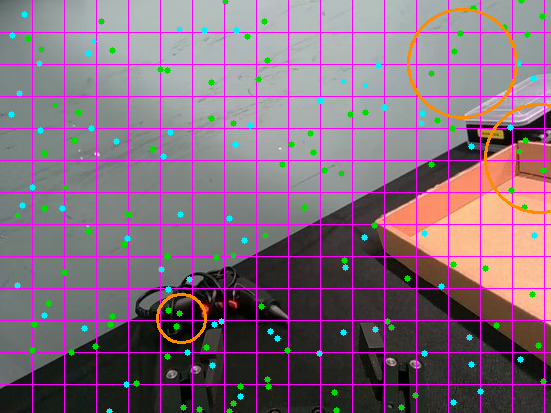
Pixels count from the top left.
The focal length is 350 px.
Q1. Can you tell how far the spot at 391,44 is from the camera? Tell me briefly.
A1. Around 71.2 cm.

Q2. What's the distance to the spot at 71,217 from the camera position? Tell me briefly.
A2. That's 63.4 cm.

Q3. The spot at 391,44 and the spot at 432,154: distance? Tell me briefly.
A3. About 28.2 cm.

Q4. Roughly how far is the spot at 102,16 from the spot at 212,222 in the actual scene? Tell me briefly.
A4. That's roughly 40.9 cm.

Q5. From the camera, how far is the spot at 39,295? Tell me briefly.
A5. Approximately 65.9 cm.

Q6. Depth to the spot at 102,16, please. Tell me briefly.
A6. 55.3 cm from the camera.

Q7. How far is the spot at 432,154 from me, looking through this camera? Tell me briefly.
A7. It's roughly 83.4 cm from the lens.

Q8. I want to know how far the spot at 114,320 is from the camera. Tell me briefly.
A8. I'd say 72.3 cm.

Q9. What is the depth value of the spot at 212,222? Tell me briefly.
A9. Around 71.8 cm.

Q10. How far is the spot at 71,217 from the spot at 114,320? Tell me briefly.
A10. They're about 23.8 cm apart.

